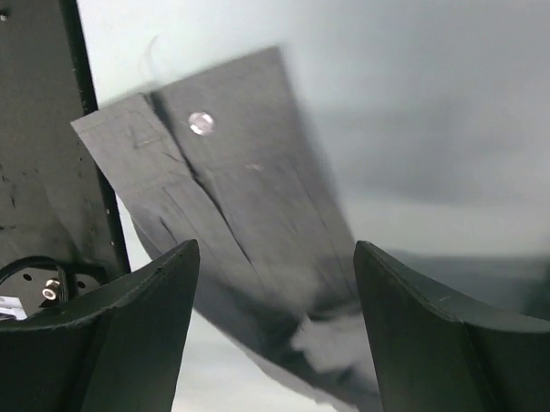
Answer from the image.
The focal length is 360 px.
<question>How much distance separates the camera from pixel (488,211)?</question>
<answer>19.0 cm</answer>
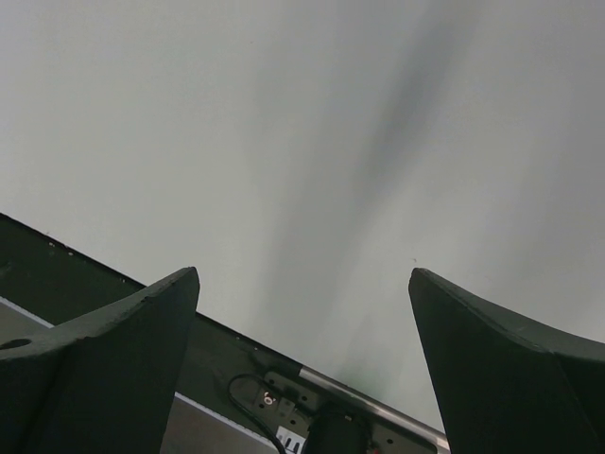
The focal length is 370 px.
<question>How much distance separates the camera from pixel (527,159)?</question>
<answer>28.8 cm</answer>
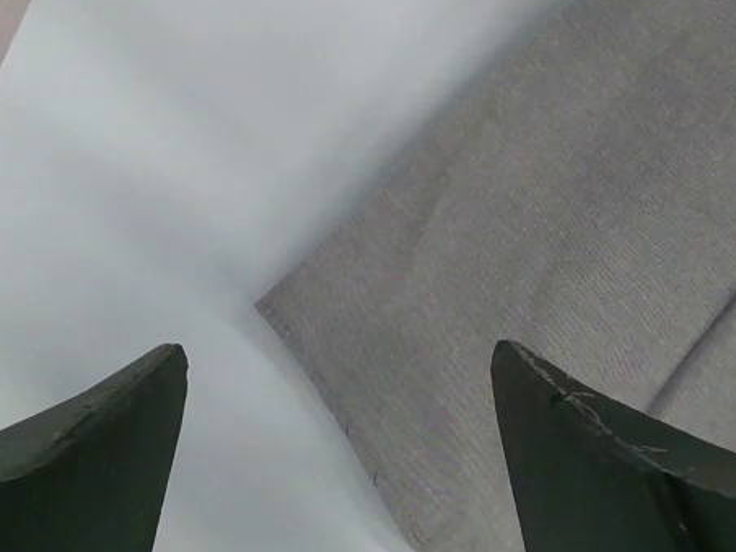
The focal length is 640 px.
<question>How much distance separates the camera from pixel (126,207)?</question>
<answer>22.9 cm</answer>
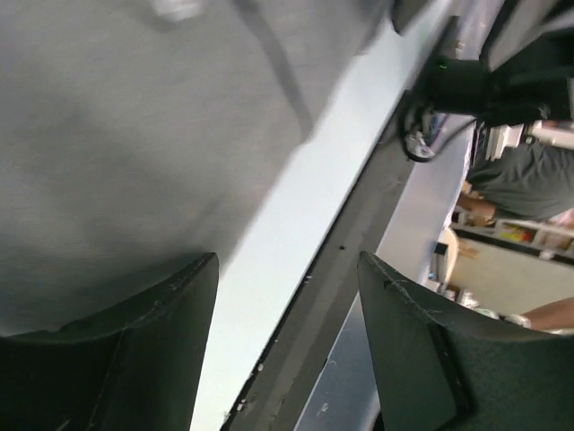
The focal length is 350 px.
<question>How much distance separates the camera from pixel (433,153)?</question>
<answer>47.2 cm</answer>
